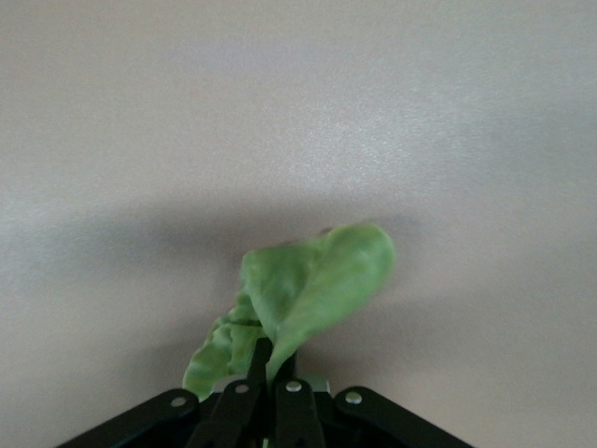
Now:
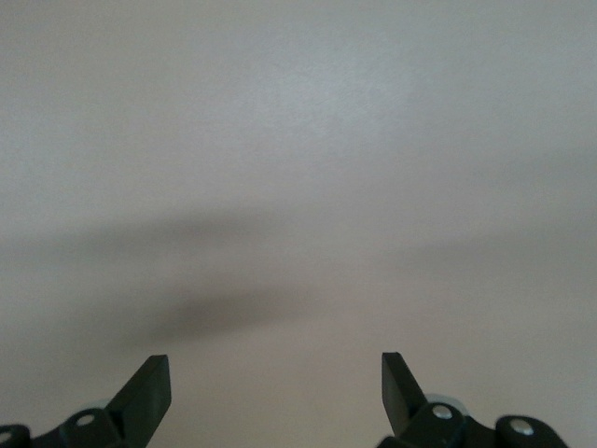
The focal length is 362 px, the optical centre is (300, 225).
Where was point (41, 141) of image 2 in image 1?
out of view
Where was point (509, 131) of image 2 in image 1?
out of view
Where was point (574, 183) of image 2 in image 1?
out of view
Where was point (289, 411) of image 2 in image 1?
out of view
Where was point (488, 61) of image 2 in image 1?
out of view
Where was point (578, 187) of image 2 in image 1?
out of view
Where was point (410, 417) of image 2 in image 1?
on the gripper
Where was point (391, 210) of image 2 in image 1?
out of view
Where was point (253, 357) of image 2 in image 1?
out of view
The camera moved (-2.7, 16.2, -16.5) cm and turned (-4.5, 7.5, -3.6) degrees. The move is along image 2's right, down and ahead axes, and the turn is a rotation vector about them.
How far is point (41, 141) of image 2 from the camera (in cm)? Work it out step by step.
In image 1: out of view, so can't triangulate
Depth ≈ 31.7 cm
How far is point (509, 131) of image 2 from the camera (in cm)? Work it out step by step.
In image 1: out of view, so can't triangulate
Depth ≈ 36.1 cm
